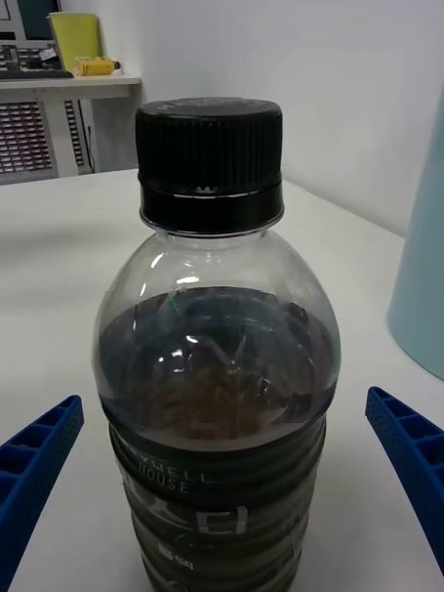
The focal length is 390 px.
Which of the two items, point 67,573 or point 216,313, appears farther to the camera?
point 67,573

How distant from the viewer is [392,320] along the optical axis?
0.305 meters

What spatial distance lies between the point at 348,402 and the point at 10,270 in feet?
1.150

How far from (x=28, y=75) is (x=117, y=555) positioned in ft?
4.956

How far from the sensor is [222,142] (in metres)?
0.070

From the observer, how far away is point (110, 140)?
2091 millimetres

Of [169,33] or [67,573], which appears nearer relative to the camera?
[67,573]

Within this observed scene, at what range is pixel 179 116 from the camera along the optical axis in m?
0.070

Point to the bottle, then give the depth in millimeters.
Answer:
(217,369), 85 millimeters

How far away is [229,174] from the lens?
74 millimetres

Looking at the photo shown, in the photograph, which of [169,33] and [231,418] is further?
[169,33]

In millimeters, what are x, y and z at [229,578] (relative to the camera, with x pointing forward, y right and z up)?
(121, 2, -90)

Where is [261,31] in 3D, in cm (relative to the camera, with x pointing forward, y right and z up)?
(63.3, 6.5, 44.2)

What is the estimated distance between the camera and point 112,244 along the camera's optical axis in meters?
0.447

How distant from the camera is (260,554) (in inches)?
4.60

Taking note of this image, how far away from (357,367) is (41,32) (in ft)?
11.654

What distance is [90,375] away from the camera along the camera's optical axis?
0.268 metres

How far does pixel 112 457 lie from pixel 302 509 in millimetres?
127
